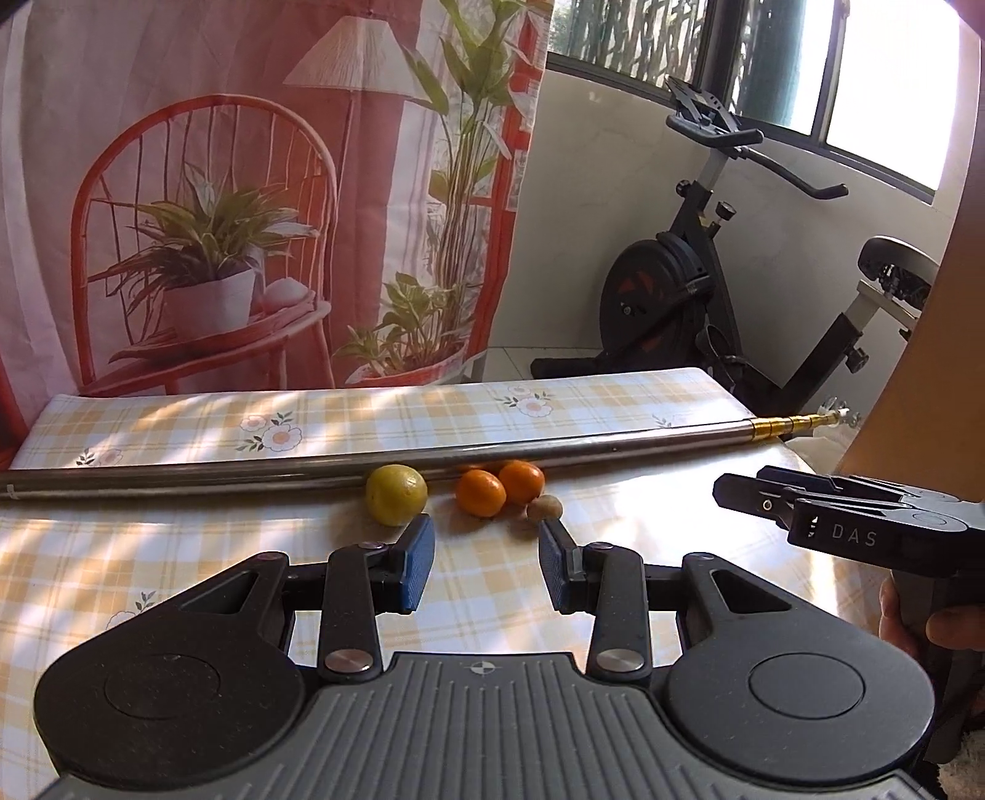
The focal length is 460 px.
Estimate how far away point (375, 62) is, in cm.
52.4
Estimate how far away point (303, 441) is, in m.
0.41
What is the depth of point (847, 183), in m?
0.81
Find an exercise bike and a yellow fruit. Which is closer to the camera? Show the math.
Exercise bike: pixel (665, 309), depth ~ 118.9 cm
Yellow fruit: pixel (394, 487), depth ~ 32.9 cm
Depths: 32.9 < 118.9
Closer: yellow fruit
